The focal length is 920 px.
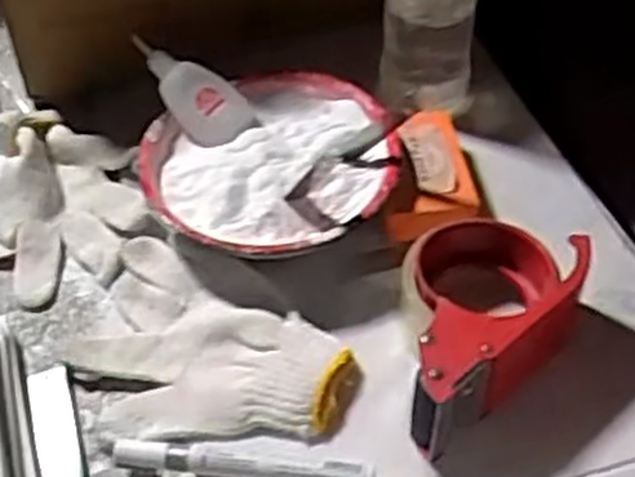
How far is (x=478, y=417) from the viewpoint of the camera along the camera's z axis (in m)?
0.525

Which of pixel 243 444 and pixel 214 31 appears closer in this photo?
pixel 243 444

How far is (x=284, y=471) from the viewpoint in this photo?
500mm

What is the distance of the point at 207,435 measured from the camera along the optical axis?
52.2 cm

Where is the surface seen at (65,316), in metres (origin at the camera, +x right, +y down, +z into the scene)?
(-0.166, 0.052, 0.595)

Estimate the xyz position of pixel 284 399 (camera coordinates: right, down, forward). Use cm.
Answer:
(-1.9, 9.2, 52.5)

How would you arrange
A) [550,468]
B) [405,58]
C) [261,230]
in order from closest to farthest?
[550,468]
[261,230]
[405,58]

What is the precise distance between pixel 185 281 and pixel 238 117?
4.91 inches

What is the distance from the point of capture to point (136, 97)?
75.5 centimetres

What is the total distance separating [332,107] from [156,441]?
0.864 ft

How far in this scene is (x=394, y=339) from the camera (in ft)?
1.835

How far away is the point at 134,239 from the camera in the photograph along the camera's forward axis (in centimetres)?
60.7

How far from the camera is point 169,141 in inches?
24.95

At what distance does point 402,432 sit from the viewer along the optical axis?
1.733 ft

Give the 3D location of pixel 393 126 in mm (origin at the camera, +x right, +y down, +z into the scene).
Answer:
(49, -72, 597)

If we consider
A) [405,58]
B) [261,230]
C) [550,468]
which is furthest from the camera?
[405,58]

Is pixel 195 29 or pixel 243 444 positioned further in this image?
pixel 195 29

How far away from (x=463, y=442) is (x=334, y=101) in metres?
0.255

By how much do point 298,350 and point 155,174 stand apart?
0.507ft

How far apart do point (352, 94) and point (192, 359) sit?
0.217 metres

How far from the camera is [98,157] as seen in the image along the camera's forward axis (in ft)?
2.197

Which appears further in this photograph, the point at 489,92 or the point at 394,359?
the point at 489,92

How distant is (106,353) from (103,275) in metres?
0.064
